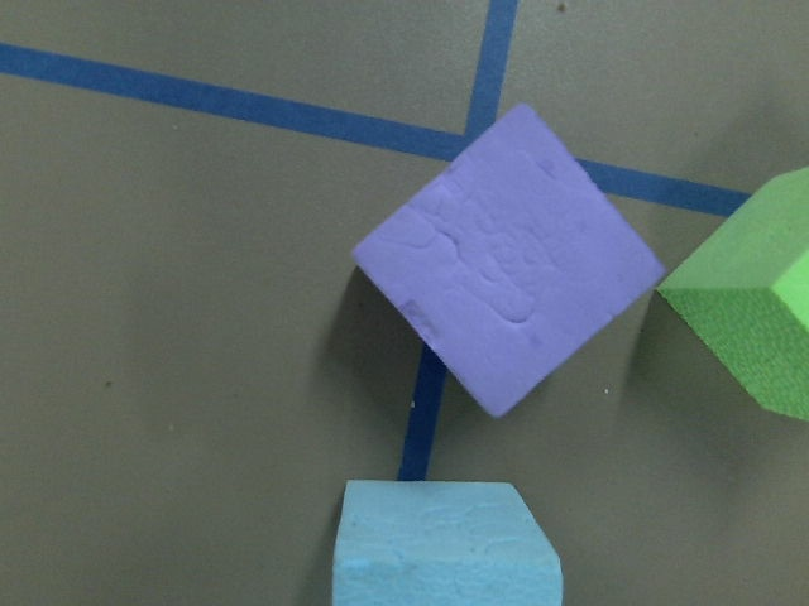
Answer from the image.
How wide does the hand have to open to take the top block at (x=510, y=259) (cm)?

6.0 centimeters.

